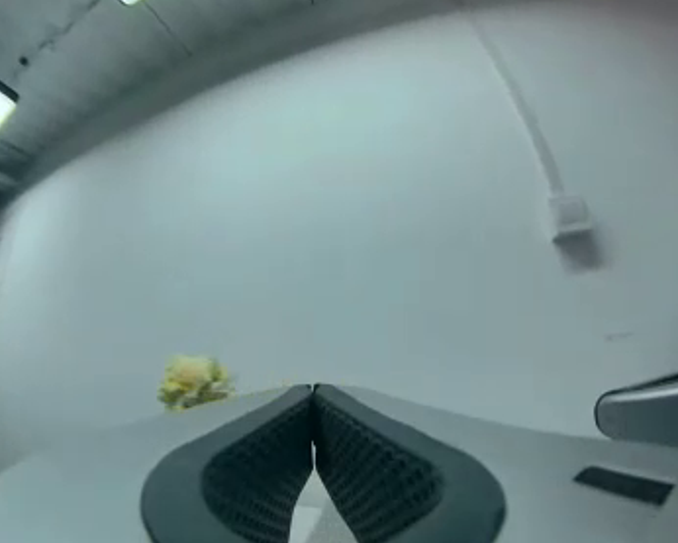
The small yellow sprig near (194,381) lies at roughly 0.474 metres from the camera.
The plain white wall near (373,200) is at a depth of 0.743 metres.
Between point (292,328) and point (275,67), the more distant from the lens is point (275,67).
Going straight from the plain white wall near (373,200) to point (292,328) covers 0.380 metres.
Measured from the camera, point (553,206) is 0.561 metres away.
